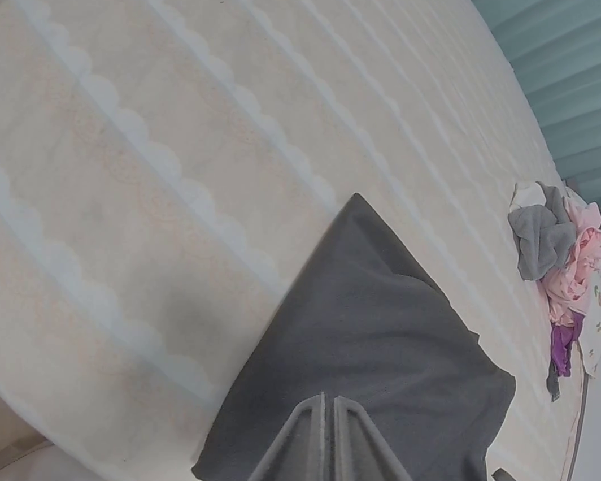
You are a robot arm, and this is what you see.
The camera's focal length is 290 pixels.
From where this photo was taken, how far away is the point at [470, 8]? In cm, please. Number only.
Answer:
74.1
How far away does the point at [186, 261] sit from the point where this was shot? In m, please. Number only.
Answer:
0.159
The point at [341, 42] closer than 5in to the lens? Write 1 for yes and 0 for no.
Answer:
0
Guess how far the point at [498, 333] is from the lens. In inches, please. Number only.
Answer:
13.8
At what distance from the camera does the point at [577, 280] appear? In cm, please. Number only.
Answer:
46.3
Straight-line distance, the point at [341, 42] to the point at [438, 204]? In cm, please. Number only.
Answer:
20.6
